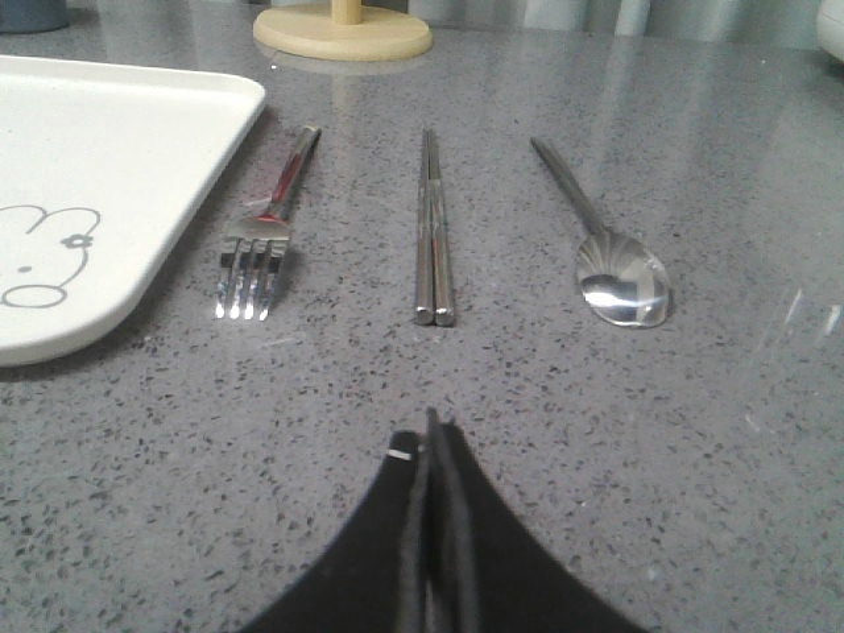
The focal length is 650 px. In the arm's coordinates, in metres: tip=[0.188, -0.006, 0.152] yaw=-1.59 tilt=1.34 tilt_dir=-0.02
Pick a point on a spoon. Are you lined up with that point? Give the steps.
Spoon: pixel (623, 280)
Going straight down, the gripper lands at: (430, 628)
Error right in the picture ≈ 0.078 m
Error up in the picture ≈ 0.144 m
Picture right, in the arm's axes = (cos(yaw), sin(yaw)) = (cos(-1.59), sin(-1.59)) = (-0.019, -1.000)
Picture up, in the arm's axes = (-sin(yaw), cos(yaw)) = (1.000, -0.019)
Move = error right × picture right + error up × picture up = 0.078 × (-0.019, -1.000) + 0.144 × (1.000, -0.019) = (0.143, -0.081) m
Goal = tip + move = (0.188, -0.006) + (0.143, -0.081) = (0.331, -0.087) m
Length of the move = √(0.143² + (-0.081)²) = 0.164 m
Lined up (within 0.02 m)? 0.164 ≥ 0.02, so no
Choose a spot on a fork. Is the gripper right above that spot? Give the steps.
Fork: pixel (259, 238)
Going straight down, the gripper lands at: (430, 628)
Error right in the picture ≈ -0.064 m
Error up in the picture ≈ 0.137 m
Picture right, in the arm's axes = (cos(yaw), sin(yaw)) = (cos(-1.59), sin(-1.59)) = (-0.019, -1.000)
Picture up, in the arm's axes = (-sin(yaw), cos(yaw)) = (1.000, -0.019)
Move = error right × picture right + error up × picture up = -0.064 × (-0.019, -1.000) + 0.137 × (1.000, -0.019) = (0.138, 0.061) m
Goal = tip + move = (0.188, -0.006) + (0.138, 0.061) = (0.326, 0.055) m
Length of the move = √(0.138² + 0.061²) = 0.151 m
Lined up (within 0.02 m)? 0.151 ≥ 0.02, so no
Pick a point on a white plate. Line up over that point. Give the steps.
White plate: pixel (115, 150)
Going straight down, the gripper lands at: (430, 628)
Error right in the picture ≈ -0.154 m
Error up in the picture ≈ 0.231 m
Picture right, in the arm's axes = (cos(yaw), sin(yaw)) = (cos(-1.59), sin(-1.59)) = (-0.019, -1.000)
Picture up, in the arm's axes = (-sin(yaw), cos(yaw)) = (1.000, -0.019)
Move = error right × picture right + error up × picture up = -0.154 × (-0.019, -1.000) + 0.231 × (1.000, -0.019) = (0.234, 0.150) m
Goal = tip + move = (0.188, -0.006) + (0.234, 0.150) = (0.422, 0.144) m
Length of the move = √(0.234² + 0.150²) = 0.278 m
Lined up before moving (within 0.02 m)? 0.278 ≥ 0.02, so no
